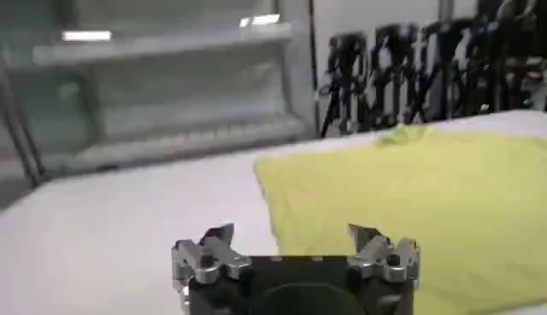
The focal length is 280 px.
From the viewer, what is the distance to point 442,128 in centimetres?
67.1

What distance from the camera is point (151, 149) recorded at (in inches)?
41.00

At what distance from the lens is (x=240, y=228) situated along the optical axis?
36.3 cm

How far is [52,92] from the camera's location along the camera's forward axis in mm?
1044

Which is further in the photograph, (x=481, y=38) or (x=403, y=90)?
(x=403, y=90)

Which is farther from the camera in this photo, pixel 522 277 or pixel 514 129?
pixel 514 129

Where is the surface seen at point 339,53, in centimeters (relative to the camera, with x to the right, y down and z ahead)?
(28.8, -47.4, 124.1)

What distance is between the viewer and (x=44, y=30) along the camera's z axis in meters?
1.05

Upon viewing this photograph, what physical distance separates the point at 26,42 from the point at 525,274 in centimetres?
136.0

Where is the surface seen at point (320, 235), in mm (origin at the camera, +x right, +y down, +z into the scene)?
(54, 87, 328)

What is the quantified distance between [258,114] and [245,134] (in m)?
0.33

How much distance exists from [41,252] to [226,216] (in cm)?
23.9

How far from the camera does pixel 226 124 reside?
126.8 cm

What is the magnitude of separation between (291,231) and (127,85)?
1.27 meters

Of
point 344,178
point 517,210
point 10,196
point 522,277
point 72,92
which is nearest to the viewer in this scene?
point 522,277

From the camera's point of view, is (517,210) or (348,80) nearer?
(517,210)

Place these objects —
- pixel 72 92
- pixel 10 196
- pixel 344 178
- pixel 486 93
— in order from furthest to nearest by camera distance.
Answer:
pixel 486 93 → pixel 72 92 → pixel 10 196 → pixel 344 178

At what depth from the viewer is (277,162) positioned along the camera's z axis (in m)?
0.57

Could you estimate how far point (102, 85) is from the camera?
1285mm

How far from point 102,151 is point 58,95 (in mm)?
284

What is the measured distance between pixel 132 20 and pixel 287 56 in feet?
2.34

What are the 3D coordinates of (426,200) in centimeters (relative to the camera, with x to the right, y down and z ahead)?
(20.1, 5.2, 37.2)

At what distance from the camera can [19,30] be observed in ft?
3.02
